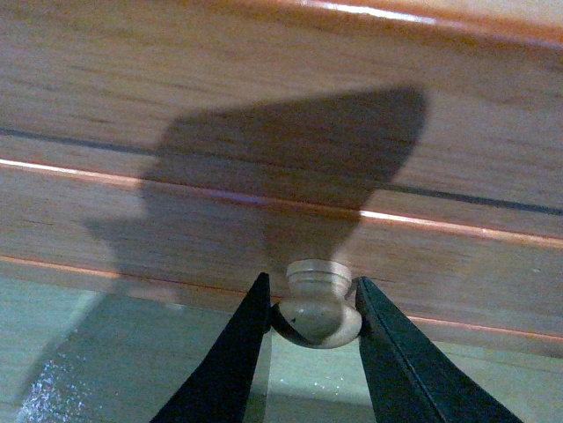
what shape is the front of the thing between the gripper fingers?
round
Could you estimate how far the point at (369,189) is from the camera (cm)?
6.7
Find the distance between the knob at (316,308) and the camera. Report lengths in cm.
8.5
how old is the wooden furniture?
can't tell from the photo
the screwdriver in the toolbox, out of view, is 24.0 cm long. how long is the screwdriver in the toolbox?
the screwdriver is 24.0 cm long.
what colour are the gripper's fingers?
black
